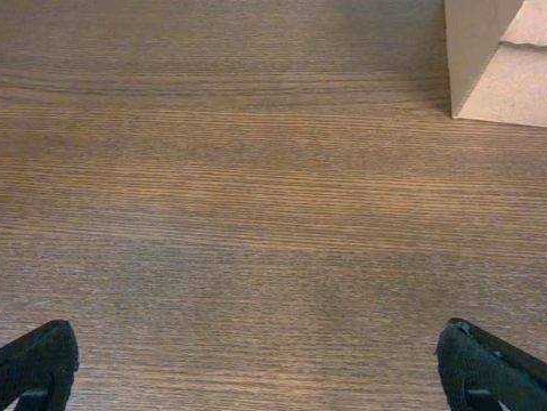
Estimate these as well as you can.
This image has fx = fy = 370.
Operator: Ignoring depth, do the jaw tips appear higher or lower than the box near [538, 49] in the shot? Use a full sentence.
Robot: In the shot, the jaw tips appear lower than the box near [538, 49].
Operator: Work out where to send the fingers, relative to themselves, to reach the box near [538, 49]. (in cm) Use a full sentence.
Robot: To touch the box, the robot must shift its gripper 13.8 cm to the right, 6.2 cm up and 12.7 cm forward.
